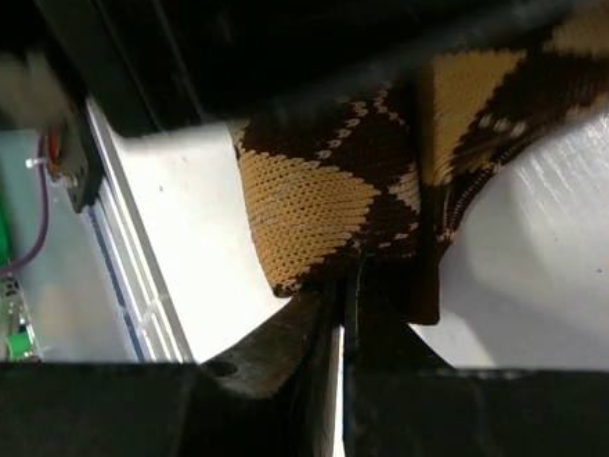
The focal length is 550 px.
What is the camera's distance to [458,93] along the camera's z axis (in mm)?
114

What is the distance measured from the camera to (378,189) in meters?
0.125

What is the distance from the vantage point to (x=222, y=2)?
5.5 centimetres

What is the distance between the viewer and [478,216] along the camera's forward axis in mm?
139

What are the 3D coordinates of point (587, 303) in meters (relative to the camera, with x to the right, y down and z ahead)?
(0.064, 0.017, 0.118)

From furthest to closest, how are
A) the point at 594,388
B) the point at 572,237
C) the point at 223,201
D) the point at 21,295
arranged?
the point at 21,295 > the point at 223,201 > the point at 572,237 > the point at 594,388

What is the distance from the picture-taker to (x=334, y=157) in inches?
4.85

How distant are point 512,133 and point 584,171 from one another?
1.8 cm

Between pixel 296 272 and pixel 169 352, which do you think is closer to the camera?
pixel 296 272

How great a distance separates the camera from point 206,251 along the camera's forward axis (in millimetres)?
284

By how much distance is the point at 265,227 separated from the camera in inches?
5.03

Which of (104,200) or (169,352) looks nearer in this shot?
(169,352)

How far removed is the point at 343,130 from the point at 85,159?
0.316 m

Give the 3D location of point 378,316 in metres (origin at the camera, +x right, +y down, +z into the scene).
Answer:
(0.013, 0.016, 0.098)

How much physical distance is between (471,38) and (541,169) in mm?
67

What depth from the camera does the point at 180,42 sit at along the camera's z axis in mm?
53

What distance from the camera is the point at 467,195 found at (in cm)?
13.2

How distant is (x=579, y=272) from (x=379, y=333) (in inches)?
2.28

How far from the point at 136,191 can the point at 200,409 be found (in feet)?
1.097

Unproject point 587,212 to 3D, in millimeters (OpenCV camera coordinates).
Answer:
(62, -3, 114)

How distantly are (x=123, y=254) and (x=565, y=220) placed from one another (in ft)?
1.098

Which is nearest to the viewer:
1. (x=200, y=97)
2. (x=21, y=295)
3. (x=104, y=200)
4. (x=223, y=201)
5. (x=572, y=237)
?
(x=200, y=97)
